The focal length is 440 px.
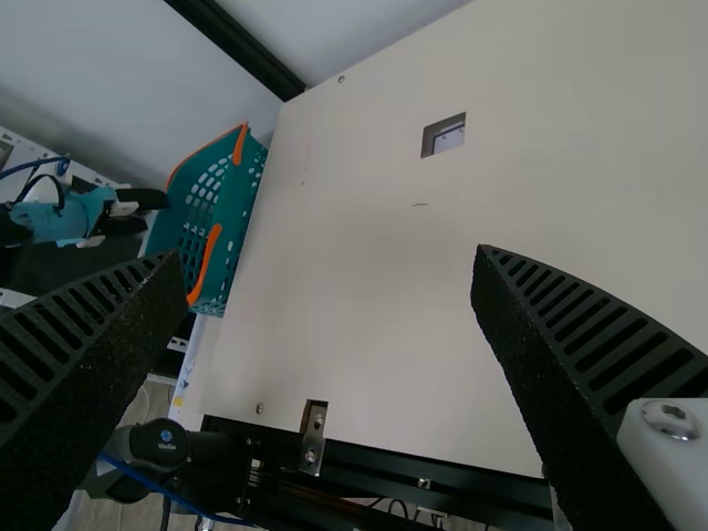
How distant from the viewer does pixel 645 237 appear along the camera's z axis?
0.361 meters

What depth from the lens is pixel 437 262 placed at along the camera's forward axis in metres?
0.490

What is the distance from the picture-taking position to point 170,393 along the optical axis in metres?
2.061

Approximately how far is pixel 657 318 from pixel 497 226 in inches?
6.73

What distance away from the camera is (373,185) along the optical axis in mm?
611

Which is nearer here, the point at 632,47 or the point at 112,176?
the point at 632,47

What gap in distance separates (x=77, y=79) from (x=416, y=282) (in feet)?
3.158

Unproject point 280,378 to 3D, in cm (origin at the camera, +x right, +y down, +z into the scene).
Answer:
(-10.1, 15.5, 59.2)

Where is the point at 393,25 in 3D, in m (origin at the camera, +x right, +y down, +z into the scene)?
(0.065, -0.404, 0.728)

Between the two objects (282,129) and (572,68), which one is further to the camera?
(282,129)

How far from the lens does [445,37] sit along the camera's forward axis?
62.5 centimetres

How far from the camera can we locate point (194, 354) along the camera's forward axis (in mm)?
1212

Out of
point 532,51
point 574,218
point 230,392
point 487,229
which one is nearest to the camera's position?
point 574,218

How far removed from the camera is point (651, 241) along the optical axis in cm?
35.7

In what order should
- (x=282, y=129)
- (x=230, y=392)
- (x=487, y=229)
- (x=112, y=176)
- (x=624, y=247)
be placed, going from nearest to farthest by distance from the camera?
(x=624, y=247)
(x=487, y=229)
(x=230, y=392)
(x=282, y=129)
(x=112, y=176)

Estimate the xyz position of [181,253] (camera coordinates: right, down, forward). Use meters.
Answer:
(-0.379, -0.025, 0.950)

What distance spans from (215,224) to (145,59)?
43.7 centimetres

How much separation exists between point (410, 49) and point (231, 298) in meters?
0.498

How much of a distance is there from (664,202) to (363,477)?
387 mm

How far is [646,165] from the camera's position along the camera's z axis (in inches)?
15.00

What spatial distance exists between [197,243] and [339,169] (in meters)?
0.449

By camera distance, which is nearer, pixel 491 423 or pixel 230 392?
pixel 491 423

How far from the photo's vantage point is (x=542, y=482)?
34.8 centimetres
